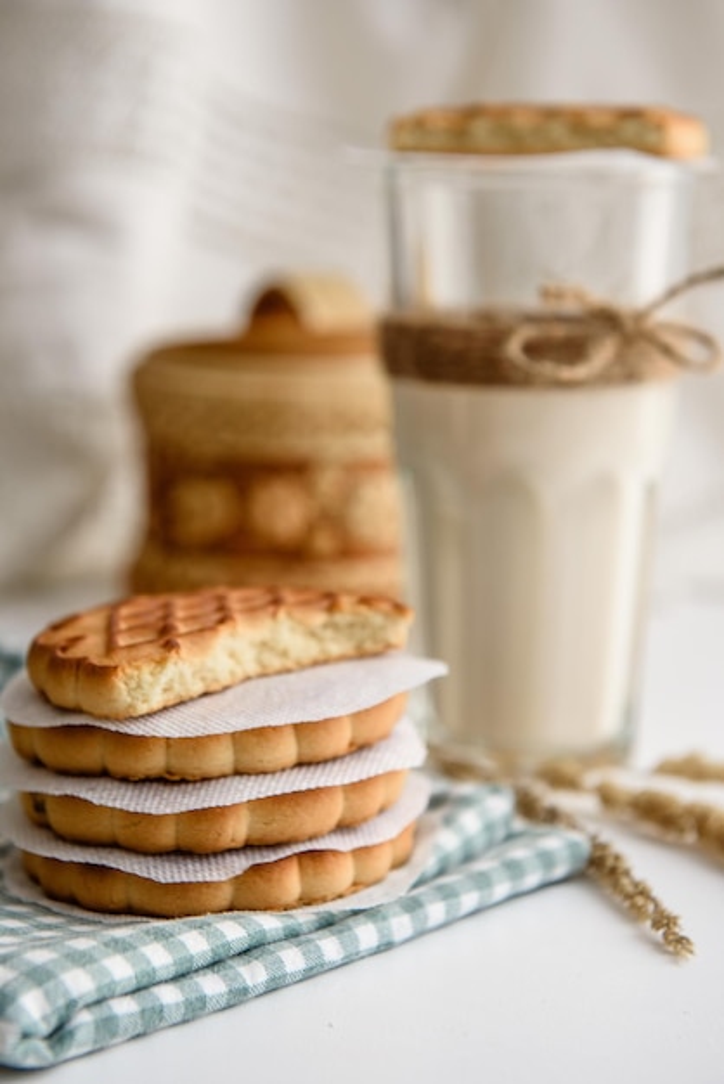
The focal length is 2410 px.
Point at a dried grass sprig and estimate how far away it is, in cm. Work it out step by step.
Position in the image: (608, 870)
Edge pixels: (518, 783), (693, 953)
Size in pixels = sqrt((693 - 518)^2 + (953 - 783)^2) = 244 px
Actual size: about 4.8 cm
Distance from the camera = focal length * actual size / size in pixels = 2410 * 4.8 / 244 = 47.4 cm
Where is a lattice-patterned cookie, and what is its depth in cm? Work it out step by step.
Position in the image: (201, 643)
Edge pixels: (28, 671), (409, 612)
Size in pixels = sqrt((409 - 28)^2 + (671 - 612)^2) = 386 px
Actual size: about 7.4 cm
Distance from the camera = focal length * actual size / size in pixels = 2410 * 7.4 / 386 = 46.2 cm
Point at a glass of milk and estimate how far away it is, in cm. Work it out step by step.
Position in the image: (527, 447)
Edge pixels: (527, 161), (532, 764)
Size in pixels = sqrt((532 - 527)^2 + (764 - 161)^2) = 603 px
Actual size: about 14.1 cm
Distance from the camera = focal length * actual size / size in pixels = 2410 * 14.1 / 603 = 56.4 cm
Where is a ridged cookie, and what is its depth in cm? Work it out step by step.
Position in the image: (205, 748)
Edge pixels: (21, 755), (392, 728)
Size in pixels = sqrt((392 - 21)^2 + (755 - 728)^2) = 372 px
Actual size: about 6.9 cm
Distance from the camera = focal length * actual size / size in pixels = 2410 * 6.9 / 372 = 44.7 cm
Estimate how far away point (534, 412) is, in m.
0.547
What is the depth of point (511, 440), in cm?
55.1
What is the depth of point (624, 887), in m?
0.470
